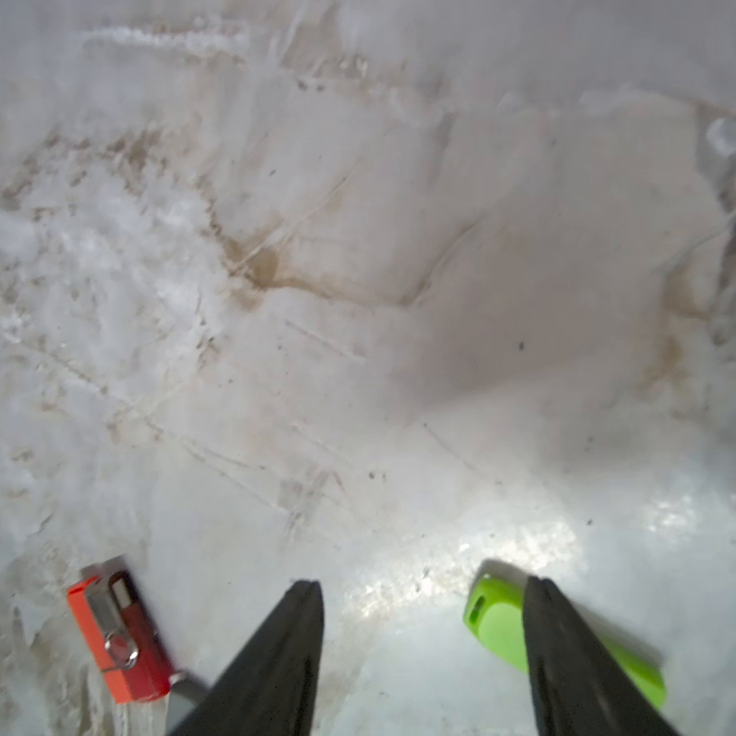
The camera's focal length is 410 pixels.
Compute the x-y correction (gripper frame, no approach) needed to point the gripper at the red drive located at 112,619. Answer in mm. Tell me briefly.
Move the gripper 136 millimetres left and 83 millimetres down.
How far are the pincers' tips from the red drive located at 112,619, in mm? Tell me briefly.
My estimate: 167 millimetres.
